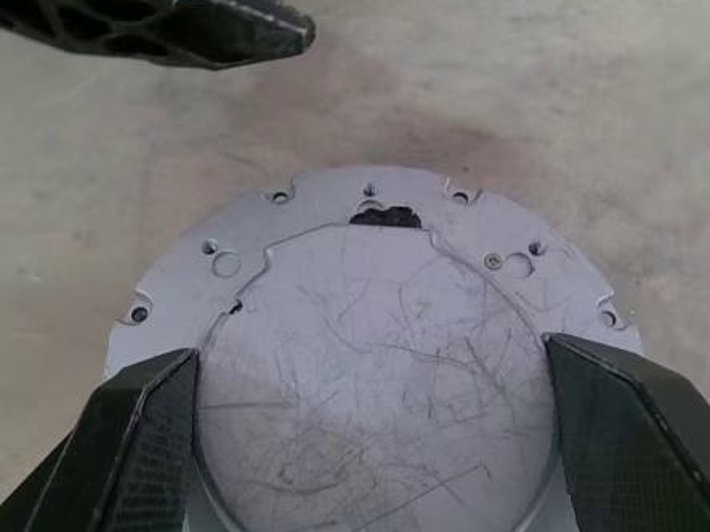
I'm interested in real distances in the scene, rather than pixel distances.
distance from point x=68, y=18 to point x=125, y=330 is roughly five centimetres
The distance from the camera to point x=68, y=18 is nine centimetres.
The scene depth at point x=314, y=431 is ten centimetres.
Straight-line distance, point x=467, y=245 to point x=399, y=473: four centimetres.
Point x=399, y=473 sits nine centimetres from the camera.
